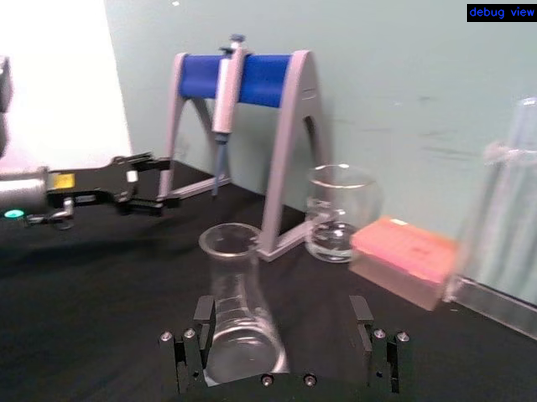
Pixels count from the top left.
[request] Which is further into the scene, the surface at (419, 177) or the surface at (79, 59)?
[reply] the surface at (79, 59)
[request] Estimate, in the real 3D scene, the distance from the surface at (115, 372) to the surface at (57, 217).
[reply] ~0.183 m
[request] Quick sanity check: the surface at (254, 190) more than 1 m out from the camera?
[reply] no
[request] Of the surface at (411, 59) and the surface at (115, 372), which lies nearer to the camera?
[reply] the surface at (115, 372)
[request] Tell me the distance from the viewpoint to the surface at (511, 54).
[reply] ~0.328 m
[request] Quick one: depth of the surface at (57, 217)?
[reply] ~0.369 m
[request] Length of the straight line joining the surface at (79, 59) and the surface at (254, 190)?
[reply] ~0.690 m
